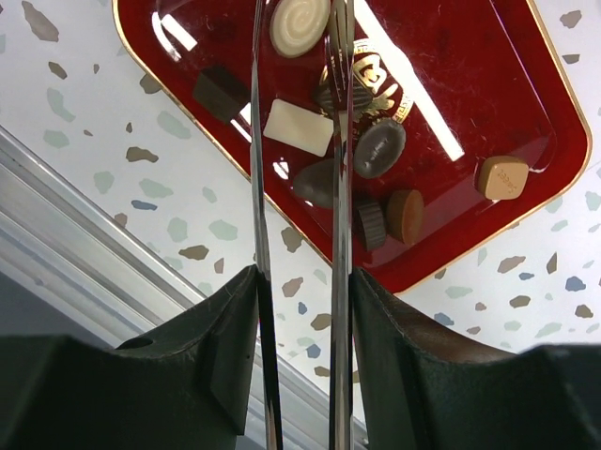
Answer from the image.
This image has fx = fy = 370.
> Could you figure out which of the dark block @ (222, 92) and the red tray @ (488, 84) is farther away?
the red tray
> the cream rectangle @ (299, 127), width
21 mm
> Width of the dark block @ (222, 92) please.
26 mm
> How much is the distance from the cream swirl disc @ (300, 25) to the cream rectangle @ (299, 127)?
49 mm
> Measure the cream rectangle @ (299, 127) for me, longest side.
36 mm
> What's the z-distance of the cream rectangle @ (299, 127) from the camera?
201 mm
